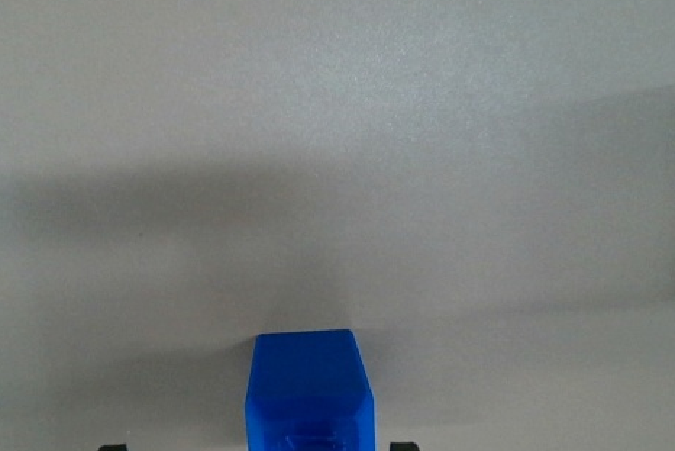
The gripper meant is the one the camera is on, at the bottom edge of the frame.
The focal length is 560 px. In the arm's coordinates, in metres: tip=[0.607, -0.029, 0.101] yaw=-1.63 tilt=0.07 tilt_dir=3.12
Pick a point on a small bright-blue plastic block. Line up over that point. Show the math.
Small bright-blue plastic block: at (310, 395)
Where the gripper would land: (272, 376)
Offset right in the picture ≈ 0.014 m
Offset up in the picture ≈ -0.003 m
Picture right, in the arm's axes = (cos(yaw), sin(yaw)) = (cos(-1.63), sin(-1.63)) = (-0.059, -0.998)
Picture up, in the arm's axes = (-sin(yaw), cos(yaw)) = (0.998, -0.059)
Move = offset right · picture right + offset up · picture up = 0.014 · (-0.059, -0.998) + (-0.003) · (0.998, -0.059) = (-0.004, -0.014) m
New position = tip + move = (0.607, -0.029) + (-0.004, -0.014) = (0.603, -0.043) m
Length of the move = √((-0.004)² + (-0.014)²) = 0.015 m
Lined up already (within 0.02 m)? 0.015 < 0.02, so yes
